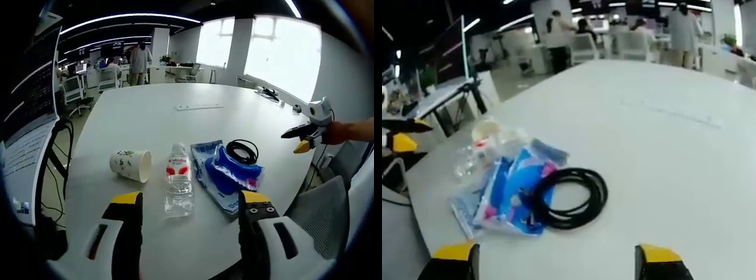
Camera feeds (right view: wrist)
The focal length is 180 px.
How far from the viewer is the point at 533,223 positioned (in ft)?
0.72

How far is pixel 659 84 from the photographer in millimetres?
606

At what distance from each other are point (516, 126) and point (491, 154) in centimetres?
15.9

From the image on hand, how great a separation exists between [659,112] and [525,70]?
14.087ft

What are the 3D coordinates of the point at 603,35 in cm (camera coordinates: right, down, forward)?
(67.4, -198.1, 300.3)

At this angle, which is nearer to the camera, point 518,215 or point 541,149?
point 518,215

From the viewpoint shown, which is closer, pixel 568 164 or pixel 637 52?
pixel 568 164

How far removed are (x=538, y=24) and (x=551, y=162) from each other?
186.70 inches

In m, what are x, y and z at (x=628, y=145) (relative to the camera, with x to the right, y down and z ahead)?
(0.115, 0.009, 0.342)

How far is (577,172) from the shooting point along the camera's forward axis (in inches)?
11.15

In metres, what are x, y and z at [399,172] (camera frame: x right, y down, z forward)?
(-1.239, 0.202, 0.904)

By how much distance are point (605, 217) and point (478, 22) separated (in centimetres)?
535.0

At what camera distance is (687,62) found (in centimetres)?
207.2

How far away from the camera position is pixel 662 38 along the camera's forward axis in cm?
233.2

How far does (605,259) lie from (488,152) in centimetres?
28.4

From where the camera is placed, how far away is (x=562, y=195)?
10.47 inches

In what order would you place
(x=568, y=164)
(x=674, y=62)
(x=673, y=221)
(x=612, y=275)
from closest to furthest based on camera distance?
(x=612, y=275), (x=673, y=221), (x=568, y=164), (x=674, y=62)

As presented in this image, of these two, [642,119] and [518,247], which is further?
[642,119]

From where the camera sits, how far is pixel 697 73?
715 millimetres

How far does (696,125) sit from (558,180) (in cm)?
34.9

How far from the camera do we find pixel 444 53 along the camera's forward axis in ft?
1.81

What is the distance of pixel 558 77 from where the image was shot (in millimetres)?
863

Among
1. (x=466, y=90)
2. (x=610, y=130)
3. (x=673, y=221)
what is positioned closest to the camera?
(x=673, y=221)
